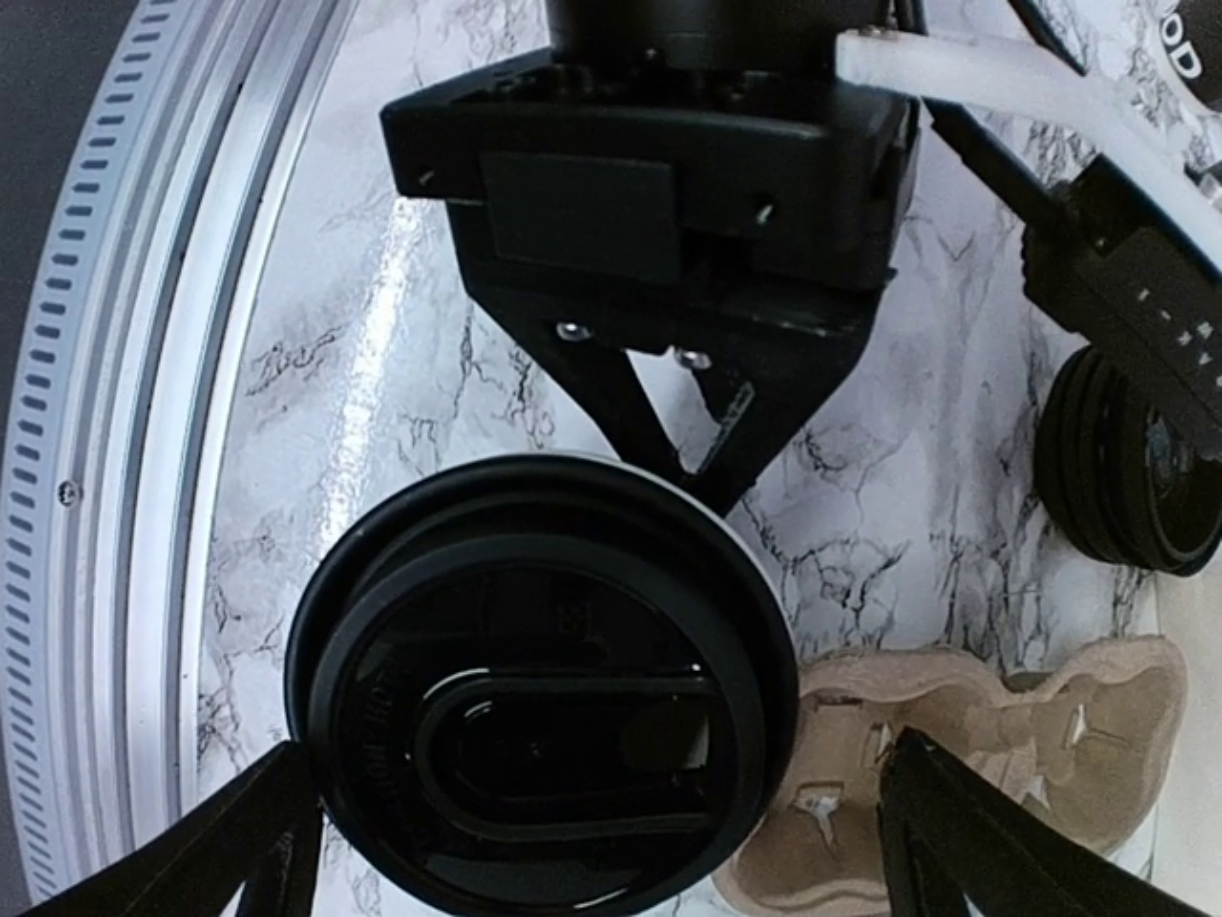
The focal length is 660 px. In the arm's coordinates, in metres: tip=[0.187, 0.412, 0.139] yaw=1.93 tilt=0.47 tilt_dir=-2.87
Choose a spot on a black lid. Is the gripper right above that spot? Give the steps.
Black lid: pixel (541, 679)
Going straight down, the gripper lands at: (602, 783)
Offset right in the picture ≈ -0.009 m
Offset up in the picture ≈ 0.018 m
Picture right, in the arm's axes = (cos(yaw), sin(yaw)) = (cos(1.93), sin(1.93)) = (-0.352, 0.936)
Picture up, in the arm's axes = (-sin(yaw), cos(yaw)) = (-0.936, -0.352)
Move = offset right × picture right + offset up × picture up = -0.009 × (-0.352, 0.936) + 0.018 × (-0.936, -0.352) = (-0.014, -0.015) m
Goal = tip + move = (0.187, 0.412) + (-0.014, -0.015) = (0.173, 0.397) m
Length of the move = √((-0.014)² + (-0.015)²) = 0.021 m
Lined up (within 0.02 m)? 0.021 ≥ 0.02, so no
